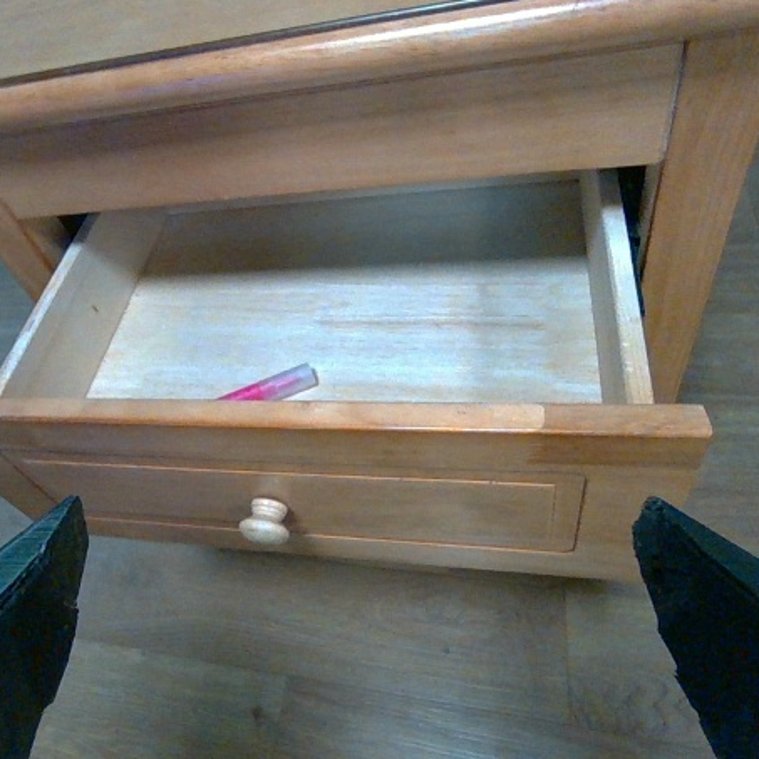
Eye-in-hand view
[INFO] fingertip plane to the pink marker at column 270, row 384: 0.29 m
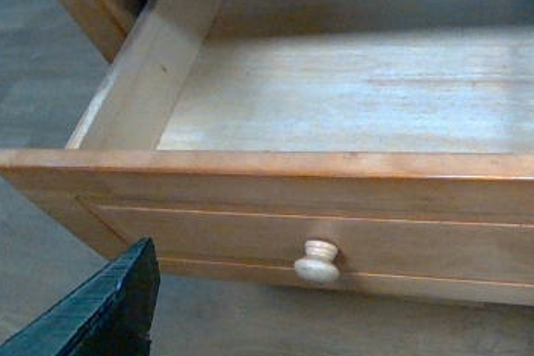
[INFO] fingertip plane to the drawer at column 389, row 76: 0.34 m
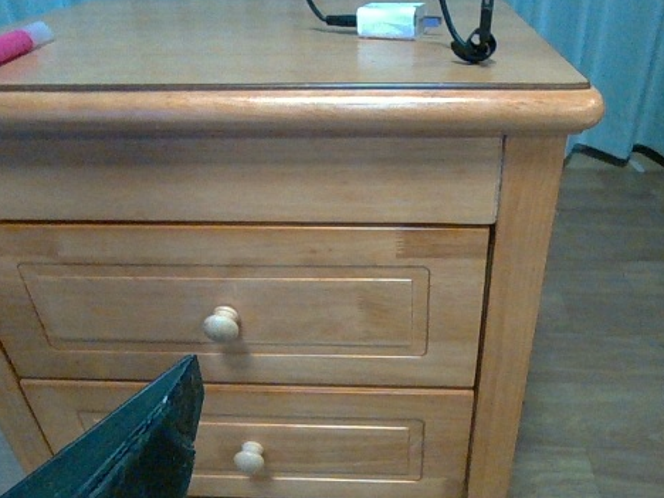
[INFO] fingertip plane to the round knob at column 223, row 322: 0.25 m
